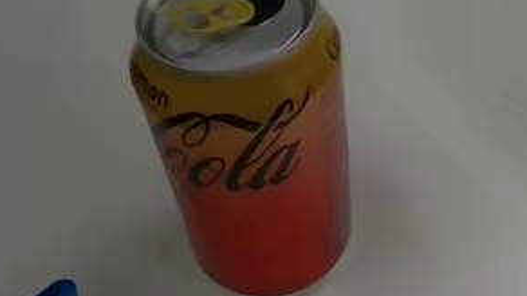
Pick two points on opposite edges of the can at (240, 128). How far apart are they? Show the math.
Physical size ~ 6.0 cm
Opposite edges: (160, 158), (343, 90)
Size in pixels = sqrt((343 - 160)**2 + (158 - 90)**2) = 195 px
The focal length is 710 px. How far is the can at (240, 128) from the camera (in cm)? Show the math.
Distance from the camera = focal length * physical size / size in pixels = 710 * 6.0 / 195 = 21.8 cm
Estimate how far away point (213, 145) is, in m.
0.20
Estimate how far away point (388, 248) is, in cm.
28.9
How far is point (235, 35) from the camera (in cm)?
20.1
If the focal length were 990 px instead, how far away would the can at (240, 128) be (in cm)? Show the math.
Distance from the camera = focal length * physical size / size in pixels = 990 * 6.0 / 195 = 30.5 cm
